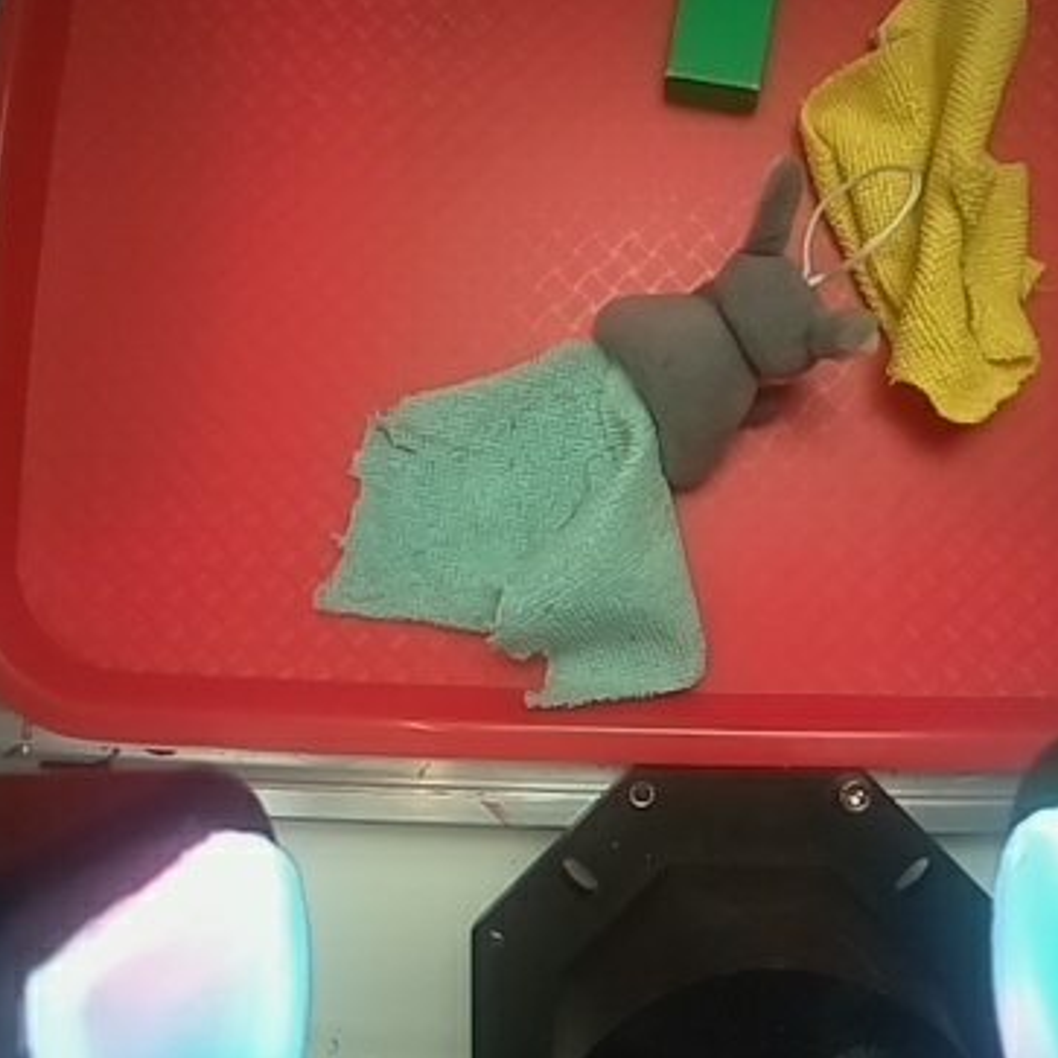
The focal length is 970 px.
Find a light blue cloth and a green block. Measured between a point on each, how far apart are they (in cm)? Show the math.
Light blue cloth: pixel (537, 517), depth: about 28.4 cm
Green block: pixel (724, 4), depth: about 29.1 cm
Gap across the image: about 16.7 cm
Depth gap = 29.1 - 28.4 = 0.7 cm
Total distance = sqrt(gap across the image^2 + depth gap^2) = sqrt(16.7^2 + 0.7^2) = 16.7 cm
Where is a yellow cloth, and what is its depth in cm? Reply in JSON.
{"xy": [934, 167], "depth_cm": 26.9}
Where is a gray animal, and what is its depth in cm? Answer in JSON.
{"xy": [712, 336], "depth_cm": 26.5}
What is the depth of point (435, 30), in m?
0.31
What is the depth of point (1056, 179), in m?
0.30
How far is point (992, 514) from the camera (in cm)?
29.0
